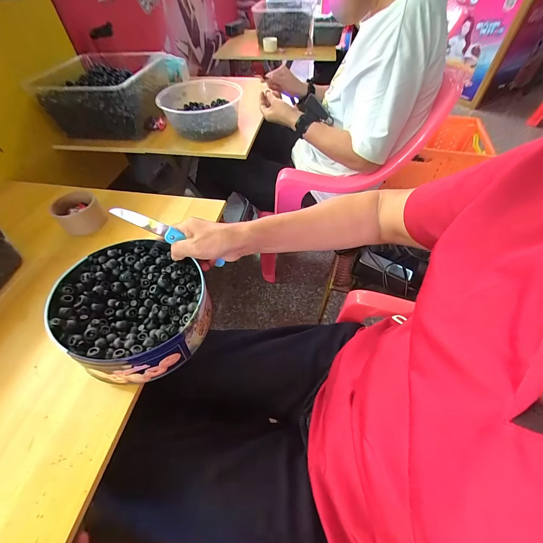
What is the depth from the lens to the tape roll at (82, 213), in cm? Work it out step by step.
Edge pixels: (65, 194), (94, 233)
True size parallel to the image plane ≈ 9.8 cm
Apparent size = √((94 - 65)² + (233 - 194)²) = 49 px
Focal length ≈ 260 px
Distance from the camera = focal length · true size / apparent size = 260 · 9.8 / 49 = 52.0 cm
